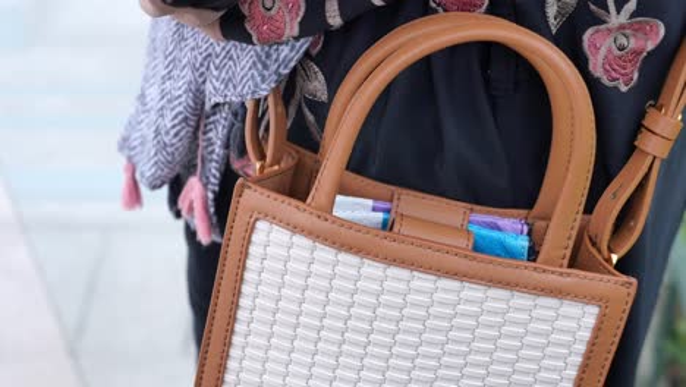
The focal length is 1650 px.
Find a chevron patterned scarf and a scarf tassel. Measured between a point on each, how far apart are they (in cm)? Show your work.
Chevron patterned scarf: at (195, 115), depth ≈ 95.4 cm
Scarf tassel: at (197, 208), depth ≈ 97.3 cm
Difference across the image ≈ 5.5 cm
Depth difference = 97.3 - 95.4 = 1.9 cm
Distance = sqrt(difference across the image^2 + depth difference^2) = sqrt(5.5^2 + 1.9^2) = 5.8 cm
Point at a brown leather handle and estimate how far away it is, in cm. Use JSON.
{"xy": [560, 104], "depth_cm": 84.0}
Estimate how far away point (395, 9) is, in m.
0.85
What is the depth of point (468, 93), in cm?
85.5
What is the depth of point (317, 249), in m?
0.84
